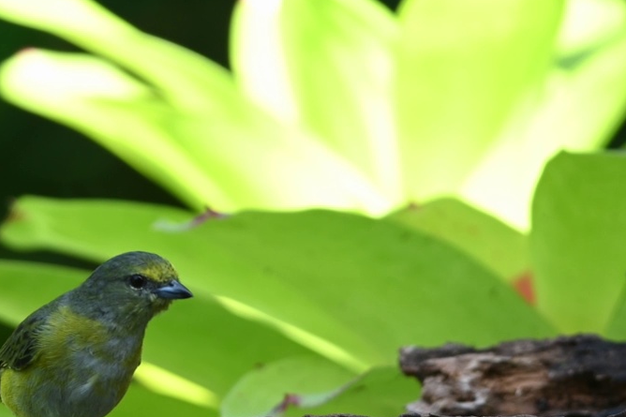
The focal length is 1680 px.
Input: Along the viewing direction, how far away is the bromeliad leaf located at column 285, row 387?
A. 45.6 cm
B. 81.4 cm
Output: A
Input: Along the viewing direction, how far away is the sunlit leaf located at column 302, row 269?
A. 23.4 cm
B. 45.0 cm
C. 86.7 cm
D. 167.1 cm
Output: B
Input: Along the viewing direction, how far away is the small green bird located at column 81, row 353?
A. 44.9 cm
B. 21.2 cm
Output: A
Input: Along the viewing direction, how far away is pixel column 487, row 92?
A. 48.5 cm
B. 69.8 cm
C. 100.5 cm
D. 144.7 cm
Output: A
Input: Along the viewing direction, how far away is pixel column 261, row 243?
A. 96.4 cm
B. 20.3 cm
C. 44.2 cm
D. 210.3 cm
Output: C
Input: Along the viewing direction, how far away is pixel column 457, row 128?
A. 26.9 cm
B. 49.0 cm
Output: B
